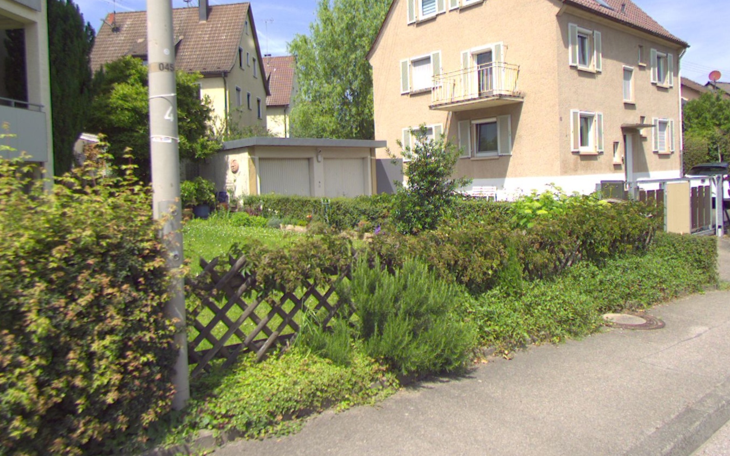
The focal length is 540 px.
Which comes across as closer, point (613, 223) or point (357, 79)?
point (613, 223)

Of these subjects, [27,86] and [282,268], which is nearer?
[282,268]

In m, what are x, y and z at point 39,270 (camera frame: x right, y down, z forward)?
(-4.87, 0.61, 7.96)

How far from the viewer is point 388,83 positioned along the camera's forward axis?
22.8m

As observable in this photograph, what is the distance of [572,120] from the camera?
17659 millimetres

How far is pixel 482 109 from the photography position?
63.3 feet

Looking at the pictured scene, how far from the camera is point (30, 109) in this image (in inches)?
421

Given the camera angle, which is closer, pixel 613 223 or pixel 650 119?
pixel 613 223

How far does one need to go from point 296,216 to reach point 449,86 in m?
9.08

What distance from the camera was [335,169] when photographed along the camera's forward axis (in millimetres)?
20080

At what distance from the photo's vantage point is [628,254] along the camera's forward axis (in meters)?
7.37

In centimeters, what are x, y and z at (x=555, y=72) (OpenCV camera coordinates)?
(607, -478, 1712)

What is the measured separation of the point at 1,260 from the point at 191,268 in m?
5.59

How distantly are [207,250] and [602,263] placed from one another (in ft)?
21.3

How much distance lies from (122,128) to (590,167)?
15.1m

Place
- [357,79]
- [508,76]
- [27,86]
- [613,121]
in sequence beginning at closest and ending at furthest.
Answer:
[27,86]
[508,76]
[613,121]
[357,79]

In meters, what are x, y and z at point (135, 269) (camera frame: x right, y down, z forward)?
(-3.35, 0.59, 7.81)

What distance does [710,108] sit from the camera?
27.8m

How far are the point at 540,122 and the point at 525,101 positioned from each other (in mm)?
852

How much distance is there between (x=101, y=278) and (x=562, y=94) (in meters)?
14.8

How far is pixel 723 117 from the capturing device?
27434 mm

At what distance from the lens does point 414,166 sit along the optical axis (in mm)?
11295

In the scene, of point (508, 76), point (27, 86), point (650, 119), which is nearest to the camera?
point (27, 86)
